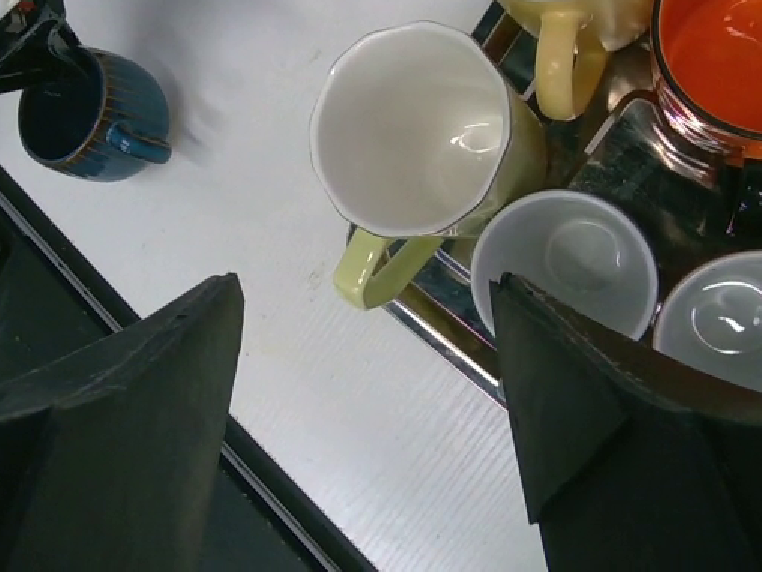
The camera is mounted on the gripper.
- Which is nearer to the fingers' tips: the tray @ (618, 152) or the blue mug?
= tray
